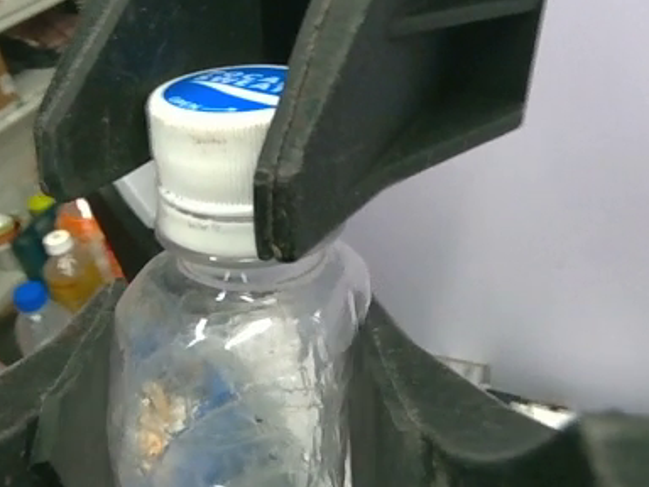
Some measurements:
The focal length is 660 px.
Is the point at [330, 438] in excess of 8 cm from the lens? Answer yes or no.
Yes

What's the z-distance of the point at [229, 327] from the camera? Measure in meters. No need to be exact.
Around 0.10 m.

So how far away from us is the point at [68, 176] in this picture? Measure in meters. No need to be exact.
Around 0.09 m.

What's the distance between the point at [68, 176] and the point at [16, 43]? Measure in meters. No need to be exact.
It's about 2.59 m.

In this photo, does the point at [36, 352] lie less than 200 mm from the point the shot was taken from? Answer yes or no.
Yes

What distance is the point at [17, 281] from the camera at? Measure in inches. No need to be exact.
The camera is 90 in from the point at [17, 281].

